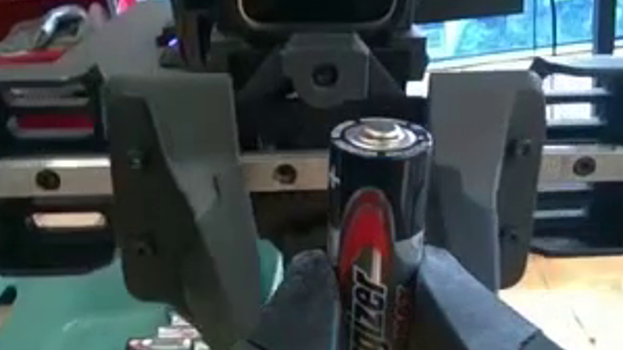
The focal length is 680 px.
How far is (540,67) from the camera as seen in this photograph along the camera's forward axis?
0.579 feet

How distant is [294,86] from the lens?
0.596 feet

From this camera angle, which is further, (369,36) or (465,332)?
(369,36)

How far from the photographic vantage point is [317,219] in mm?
190

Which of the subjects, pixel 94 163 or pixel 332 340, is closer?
pixel 332 340

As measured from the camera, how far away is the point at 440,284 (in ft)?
0.296

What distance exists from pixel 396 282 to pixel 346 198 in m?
0.013

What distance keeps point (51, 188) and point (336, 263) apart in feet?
0.354

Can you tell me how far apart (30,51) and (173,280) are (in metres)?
2.166

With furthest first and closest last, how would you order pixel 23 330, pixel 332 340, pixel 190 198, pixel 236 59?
1. pixel 23 330
2. pixel 236 59
3. pixel 190 198
4. pixel 332 340

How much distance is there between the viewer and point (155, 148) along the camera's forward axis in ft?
0.498

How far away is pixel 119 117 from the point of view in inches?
6.05

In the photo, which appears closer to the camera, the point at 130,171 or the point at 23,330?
the point at 130,171

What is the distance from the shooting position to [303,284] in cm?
9.1

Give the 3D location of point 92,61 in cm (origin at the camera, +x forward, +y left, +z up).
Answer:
(103.6, 33.9, 17.6)

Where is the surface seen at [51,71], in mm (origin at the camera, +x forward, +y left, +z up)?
(168, 66, 26)

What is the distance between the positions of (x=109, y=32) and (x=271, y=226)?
43.69 inches

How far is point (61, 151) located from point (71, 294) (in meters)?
0.386

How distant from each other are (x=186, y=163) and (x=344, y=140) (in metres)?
0.062

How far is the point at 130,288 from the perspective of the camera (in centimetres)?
17.0

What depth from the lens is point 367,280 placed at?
9.3cm

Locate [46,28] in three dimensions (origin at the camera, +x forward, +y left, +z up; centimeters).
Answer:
(208.0, 82.4, 45.8)

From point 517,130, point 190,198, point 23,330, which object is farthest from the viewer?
point 23,330
